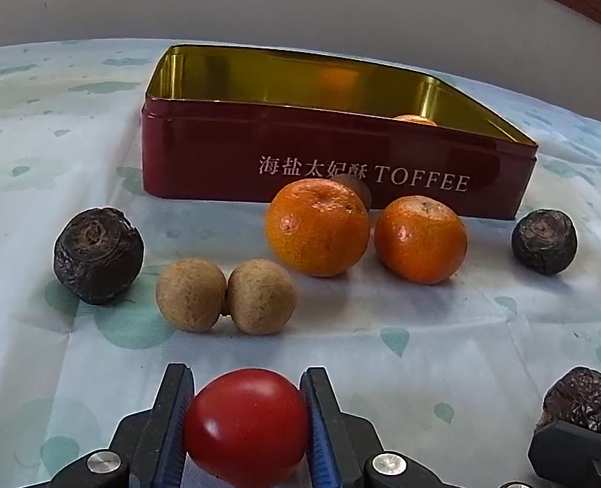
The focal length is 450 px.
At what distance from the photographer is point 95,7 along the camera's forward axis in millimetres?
648

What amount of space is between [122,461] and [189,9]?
773 mm

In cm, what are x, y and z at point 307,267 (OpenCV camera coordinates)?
(0.3, 0.9, 17.3)

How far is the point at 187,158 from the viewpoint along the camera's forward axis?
0.688 feet

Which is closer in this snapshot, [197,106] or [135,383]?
[135,383]

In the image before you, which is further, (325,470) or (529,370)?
(529,370)

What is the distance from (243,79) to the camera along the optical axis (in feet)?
1.179

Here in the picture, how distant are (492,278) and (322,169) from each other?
0.102 metres

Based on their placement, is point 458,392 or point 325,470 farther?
point 458,392

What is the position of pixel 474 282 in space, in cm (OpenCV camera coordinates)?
(8.3, 1.7, 20.0)

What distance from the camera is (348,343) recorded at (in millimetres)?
155

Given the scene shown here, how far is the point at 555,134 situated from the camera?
1.758ft

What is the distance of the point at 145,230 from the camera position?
0.630 ft

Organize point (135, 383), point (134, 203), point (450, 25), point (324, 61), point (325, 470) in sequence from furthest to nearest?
point (450, 25), point (324, 61), point (134, 203), point (135, 383), point (325, 470)

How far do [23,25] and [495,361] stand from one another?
876mm

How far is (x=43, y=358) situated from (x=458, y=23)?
34.25 inches

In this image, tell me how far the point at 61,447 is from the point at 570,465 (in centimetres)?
14.8

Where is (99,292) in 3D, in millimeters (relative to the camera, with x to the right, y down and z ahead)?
(-70, 17, 143)

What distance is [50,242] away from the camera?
0.563 feet

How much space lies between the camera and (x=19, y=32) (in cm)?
63.9

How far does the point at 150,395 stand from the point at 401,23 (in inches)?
31.58

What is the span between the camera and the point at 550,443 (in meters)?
0.109

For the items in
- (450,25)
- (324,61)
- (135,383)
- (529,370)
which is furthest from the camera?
(450,25)
